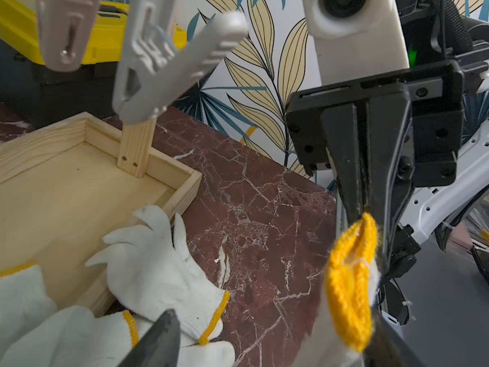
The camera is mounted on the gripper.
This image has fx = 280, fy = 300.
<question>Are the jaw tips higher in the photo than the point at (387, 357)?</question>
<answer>yes</answer>
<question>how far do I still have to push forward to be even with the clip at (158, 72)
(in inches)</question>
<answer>1.0 in</answer>
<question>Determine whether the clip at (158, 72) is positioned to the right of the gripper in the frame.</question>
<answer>no</answer>
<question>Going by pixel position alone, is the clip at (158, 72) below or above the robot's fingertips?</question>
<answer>above</answer>
